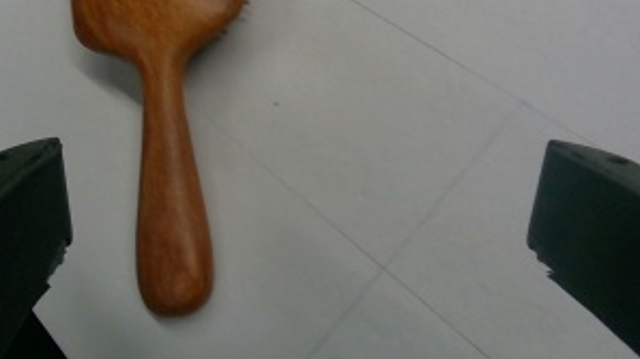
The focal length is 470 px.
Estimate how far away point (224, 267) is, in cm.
18.8
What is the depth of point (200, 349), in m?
0.18
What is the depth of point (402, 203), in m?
0.19
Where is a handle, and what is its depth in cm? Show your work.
Position in the image: (175, 265)
Opposite edges: (159, 65), (178, 313)
Size in the image = sqrt((178 - 159)^2 + (313 - 65)^2) = 249 px
Physical size: about 9.9 cm
Depth = focal length * physical size / size in the image = 470 * 9.9 / 249 = 18.7 cm
